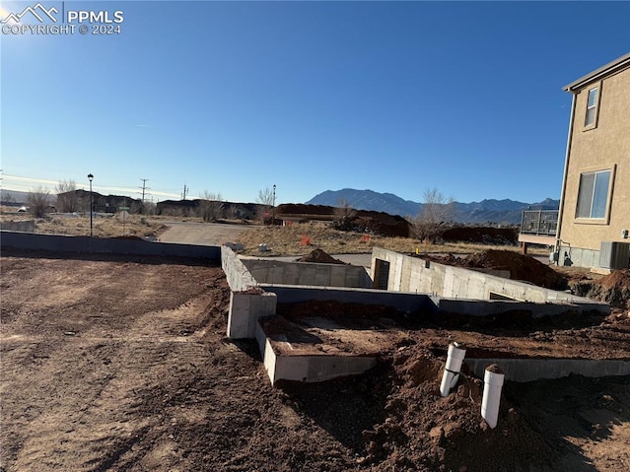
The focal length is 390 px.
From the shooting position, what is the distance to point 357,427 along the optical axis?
3675 mm

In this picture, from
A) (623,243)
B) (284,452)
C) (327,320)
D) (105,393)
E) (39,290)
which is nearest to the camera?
(284,452)

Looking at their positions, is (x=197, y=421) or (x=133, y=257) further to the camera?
(x=133, y=257)

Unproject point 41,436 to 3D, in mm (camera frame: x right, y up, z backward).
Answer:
(-2294, -1682, -3268)

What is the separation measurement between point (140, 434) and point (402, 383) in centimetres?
255

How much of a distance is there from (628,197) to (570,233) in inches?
116

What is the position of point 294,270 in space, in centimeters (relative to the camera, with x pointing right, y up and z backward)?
(-78, -131, -1470)

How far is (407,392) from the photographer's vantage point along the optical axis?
395 cm

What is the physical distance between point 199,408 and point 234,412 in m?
0.34

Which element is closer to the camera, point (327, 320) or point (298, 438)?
point (298, 438)

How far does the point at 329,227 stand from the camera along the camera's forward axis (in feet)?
132

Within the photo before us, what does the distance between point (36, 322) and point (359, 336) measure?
195 inches

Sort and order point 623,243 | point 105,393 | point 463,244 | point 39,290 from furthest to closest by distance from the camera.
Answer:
1. point 463,244
2. point 623,243
3. point 39,290
4. point 105,393

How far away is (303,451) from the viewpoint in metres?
3.30

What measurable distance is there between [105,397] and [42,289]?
5646 millimetres

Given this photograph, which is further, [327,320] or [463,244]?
[463,244]

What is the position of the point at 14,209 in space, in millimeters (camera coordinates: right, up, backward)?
(-53856, 4749, -69693)

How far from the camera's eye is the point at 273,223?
5404 cm

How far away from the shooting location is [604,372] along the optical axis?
494 cm

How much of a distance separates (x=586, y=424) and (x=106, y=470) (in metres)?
4.43

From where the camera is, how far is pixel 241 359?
500cm

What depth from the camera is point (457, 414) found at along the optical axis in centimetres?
347

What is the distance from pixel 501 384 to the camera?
11.3ft
